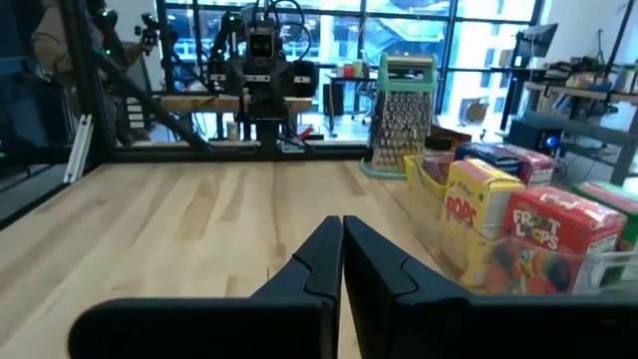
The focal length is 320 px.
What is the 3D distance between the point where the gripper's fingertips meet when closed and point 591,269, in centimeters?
26.5

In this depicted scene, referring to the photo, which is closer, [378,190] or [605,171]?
[378,190]

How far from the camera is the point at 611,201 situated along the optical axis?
0.286 metres

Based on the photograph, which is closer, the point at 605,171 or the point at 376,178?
the point at 376,178

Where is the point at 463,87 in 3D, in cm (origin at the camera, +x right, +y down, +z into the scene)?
(204.6, -128.8, 456.3)

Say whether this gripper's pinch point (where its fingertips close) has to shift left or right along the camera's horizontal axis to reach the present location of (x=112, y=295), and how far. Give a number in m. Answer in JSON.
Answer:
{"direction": "left", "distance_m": 0.224}

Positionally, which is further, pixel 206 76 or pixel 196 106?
pixel 196 106

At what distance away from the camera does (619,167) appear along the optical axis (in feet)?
8.557

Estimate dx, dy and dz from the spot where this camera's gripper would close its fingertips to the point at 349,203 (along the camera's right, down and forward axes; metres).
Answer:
(0.043, 0.024, 0.447)

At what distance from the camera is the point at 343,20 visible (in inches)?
162.93

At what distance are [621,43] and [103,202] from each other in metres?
4.400

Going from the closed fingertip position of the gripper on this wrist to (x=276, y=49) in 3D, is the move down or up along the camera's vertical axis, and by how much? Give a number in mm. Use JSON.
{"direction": "up", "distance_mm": 248}

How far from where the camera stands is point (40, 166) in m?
0.692

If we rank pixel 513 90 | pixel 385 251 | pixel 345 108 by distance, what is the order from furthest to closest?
1. pixel 345 108
2. pixel 513 90
3. pixel 385 251

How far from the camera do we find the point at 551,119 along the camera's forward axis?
319.4 cm

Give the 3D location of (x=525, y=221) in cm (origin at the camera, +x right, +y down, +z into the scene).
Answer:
(19.1, 3.9, 29.6)

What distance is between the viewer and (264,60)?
571 mm

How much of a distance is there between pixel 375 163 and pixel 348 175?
61 millimetres

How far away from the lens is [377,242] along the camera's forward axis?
8.3 cm

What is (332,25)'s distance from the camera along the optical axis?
4162 millimetres

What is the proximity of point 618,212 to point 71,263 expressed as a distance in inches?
21.69

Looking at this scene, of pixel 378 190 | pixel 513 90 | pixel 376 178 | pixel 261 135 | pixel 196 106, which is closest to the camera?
pixel 378 190

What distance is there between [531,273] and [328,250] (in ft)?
0.978

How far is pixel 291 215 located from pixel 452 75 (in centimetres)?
467.7

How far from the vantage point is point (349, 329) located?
0.304 metres

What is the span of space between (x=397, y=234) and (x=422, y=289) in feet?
1.372

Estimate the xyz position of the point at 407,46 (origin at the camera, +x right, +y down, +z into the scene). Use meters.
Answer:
(1.181, -1.746, 4.281)
